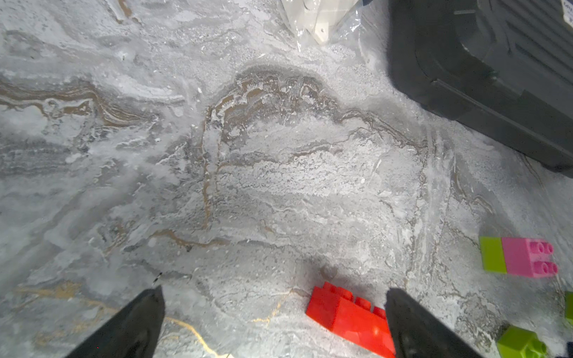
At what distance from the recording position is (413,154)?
24.4cm

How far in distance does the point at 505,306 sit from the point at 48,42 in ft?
1.423

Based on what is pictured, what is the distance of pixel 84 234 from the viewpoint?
12.6 centimetres

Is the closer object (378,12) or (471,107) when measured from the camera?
(471,107)

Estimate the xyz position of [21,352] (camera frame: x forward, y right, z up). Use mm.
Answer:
(110, -127, -78)

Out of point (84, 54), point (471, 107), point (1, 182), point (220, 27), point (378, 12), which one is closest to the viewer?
point (1, 182)

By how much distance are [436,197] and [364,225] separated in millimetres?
95

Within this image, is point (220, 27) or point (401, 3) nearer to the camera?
point (220, 27)

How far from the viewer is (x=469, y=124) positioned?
274 millimetres

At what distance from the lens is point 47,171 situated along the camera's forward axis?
12.3 cm

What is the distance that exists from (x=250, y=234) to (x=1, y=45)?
7.02 inches

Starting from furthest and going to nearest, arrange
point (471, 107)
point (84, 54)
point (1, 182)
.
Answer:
point (471, 107) → point (84, 54) → point (1, 182)

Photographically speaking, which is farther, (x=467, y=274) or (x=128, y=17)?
(x=467, y=274)

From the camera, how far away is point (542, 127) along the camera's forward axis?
0.250 meters

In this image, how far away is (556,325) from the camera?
0.938 feet

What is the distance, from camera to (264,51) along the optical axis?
0.193 m

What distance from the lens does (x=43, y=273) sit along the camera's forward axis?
117mm

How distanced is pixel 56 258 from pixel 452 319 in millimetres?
300

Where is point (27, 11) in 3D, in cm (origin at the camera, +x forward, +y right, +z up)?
(13.0, -15.6, 9.4)

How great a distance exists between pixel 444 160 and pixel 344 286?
17.2 centimetres

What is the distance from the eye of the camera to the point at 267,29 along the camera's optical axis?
199 millimetres

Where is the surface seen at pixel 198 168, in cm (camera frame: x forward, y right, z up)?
(15.6, -6.0, 0.7)

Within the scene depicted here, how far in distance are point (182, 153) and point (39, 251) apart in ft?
0.283
